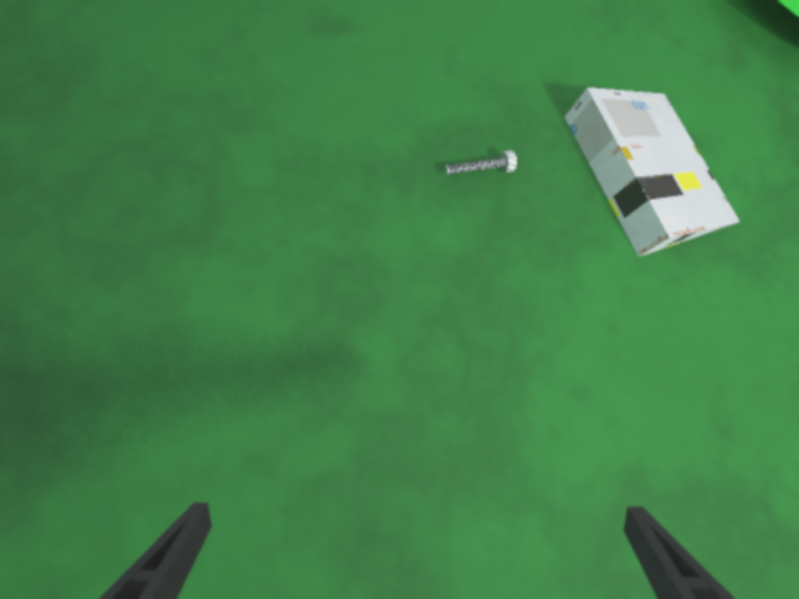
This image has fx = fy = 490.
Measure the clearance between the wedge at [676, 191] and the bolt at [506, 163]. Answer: 4cm.
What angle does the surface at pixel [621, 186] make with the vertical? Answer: 0°.
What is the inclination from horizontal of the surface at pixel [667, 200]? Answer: 18°.
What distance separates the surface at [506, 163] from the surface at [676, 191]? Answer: 8cm.
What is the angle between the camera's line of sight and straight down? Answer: 21°.
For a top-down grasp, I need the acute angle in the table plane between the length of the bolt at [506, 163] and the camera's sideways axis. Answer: 15°.
